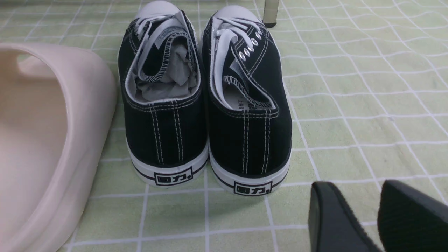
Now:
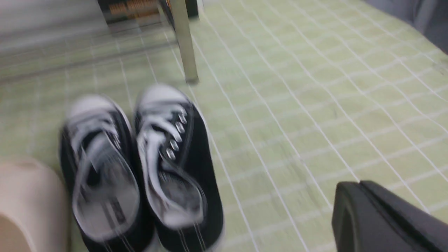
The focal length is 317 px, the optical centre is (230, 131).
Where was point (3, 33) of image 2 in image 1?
out of view
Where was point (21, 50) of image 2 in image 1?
out of view
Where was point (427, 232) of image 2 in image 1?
on the gripper
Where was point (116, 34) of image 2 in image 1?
out of view
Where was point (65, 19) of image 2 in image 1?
out of view
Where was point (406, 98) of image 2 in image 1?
out of view
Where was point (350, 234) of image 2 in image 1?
on the gripper
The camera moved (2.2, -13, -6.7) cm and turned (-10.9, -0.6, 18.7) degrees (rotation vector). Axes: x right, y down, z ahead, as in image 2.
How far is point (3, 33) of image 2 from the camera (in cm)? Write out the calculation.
Same point in image 1: out of view, so can't triangulate
Estimated depth ≈ 55.5 cm
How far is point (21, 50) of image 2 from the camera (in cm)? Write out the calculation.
Same point in image 1: out of view, so can't triangulate
Estimated depth ≈ 54.8 cm
